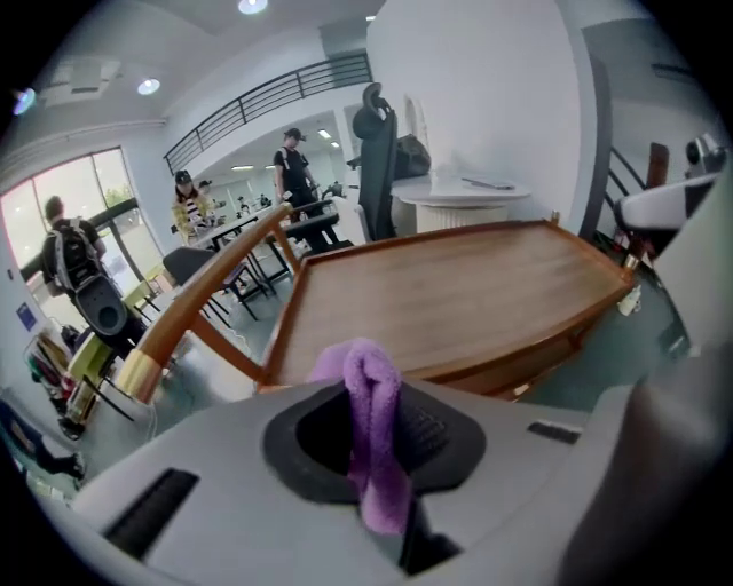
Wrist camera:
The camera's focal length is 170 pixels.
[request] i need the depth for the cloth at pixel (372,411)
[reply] 8.3 centimetres.
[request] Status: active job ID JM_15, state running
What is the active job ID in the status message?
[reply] JM_15
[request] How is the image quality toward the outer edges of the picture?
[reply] Dark corners with fisheye distortion
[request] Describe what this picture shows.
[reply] A wide-angle view of a bright indoor room shows a gripper holding a purple cloth in front of a brown cart, with several people and tables in the background.
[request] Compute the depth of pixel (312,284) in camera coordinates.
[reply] 31.1 centimetres.
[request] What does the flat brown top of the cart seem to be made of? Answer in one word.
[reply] Wood
